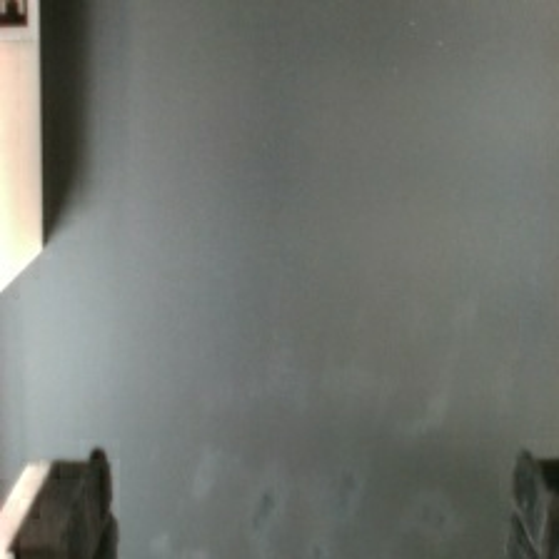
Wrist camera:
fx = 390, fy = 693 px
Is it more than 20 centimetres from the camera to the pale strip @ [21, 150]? No.
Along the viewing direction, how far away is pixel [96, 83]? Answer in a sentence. The distance between the camera and pixel [96, 83] comes out to 15.4 centimetres.
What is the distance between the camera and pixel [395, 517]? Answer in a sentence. From where the picture was taken, pixel [395, 517] is about 19.1 centimetres away.
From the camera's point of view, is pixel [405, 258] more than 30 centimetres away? No.
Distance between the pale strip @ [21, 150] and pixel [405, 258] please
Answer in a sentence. A string stretched from the pale strip @ [21, 150] to pixel [405, 258] would measure 15.4 centimetres.
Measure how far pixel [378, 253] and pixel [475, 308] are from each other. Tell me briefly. The straight-line distance between pixel [378, 253] and pixel [475, 308] is 4.5 centimetres.
